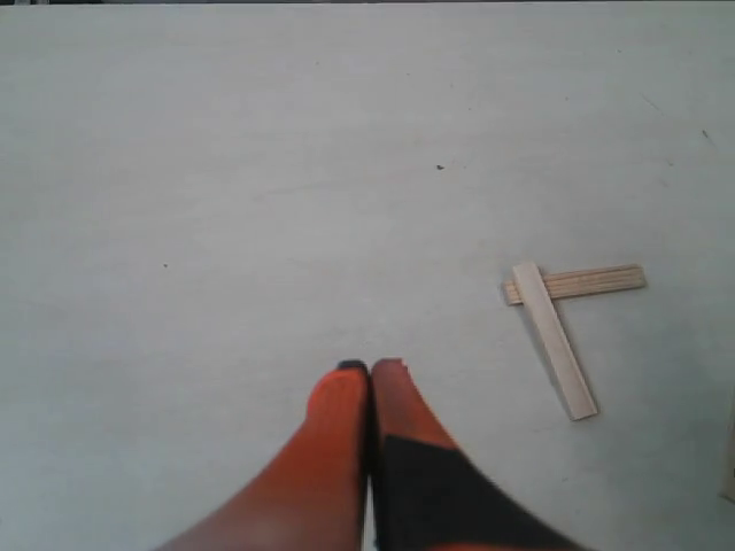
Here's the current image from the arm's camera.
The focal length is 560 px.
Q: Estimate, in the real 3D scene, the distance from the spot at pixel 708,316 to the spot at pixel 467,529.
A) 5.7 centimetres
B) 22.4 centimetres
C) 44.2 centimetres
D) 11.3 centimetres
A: C
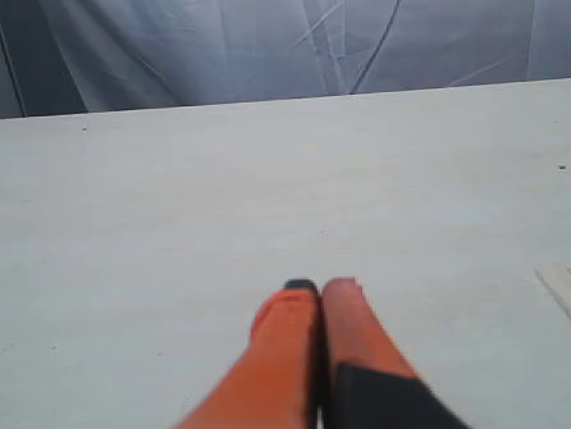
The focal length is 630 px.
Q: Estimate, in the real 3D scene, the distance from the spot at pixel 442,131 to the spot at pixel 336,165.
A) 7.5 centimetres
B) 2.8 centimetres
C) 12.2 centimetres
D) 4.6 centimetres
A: C
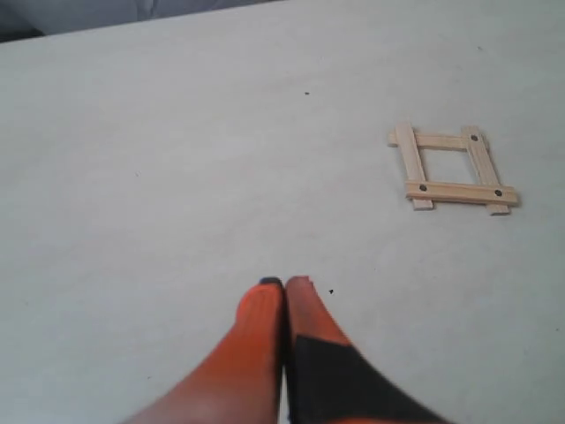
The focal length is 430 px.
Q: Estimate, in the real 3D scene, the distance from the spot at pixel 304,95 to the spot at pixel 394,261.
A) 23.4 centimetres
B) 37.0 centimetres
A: A
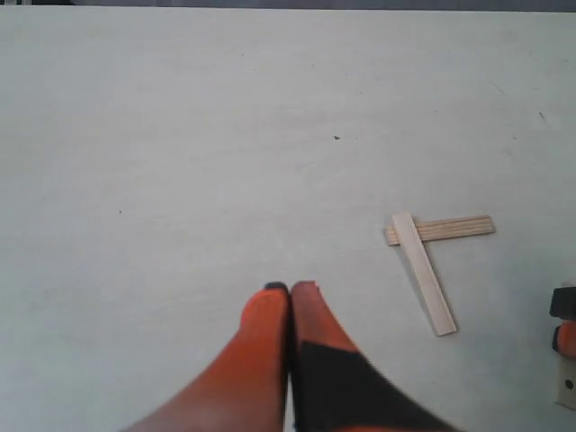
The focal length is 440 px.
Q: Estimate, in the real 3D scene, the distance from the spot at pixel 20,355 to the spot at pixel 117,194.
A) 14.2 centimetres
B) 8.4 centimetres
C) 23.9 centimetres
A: A
